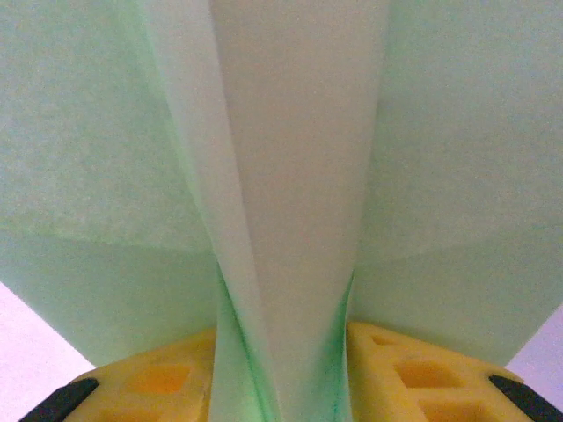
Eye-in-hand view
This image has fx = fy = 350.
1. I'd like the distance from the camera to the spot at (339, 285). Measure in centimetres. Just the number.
8.9
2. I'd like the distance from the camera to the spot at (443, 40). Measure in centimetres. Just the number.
7.3
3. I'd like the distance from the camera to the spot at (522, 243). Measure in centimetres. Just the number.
8.5
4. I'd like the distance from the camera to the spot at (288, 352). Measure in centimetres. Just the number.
8.4
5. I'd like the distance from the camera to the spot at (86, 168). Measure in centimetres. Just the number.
8.4
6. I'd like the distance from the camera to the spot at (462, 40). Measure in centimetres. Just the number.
7.3
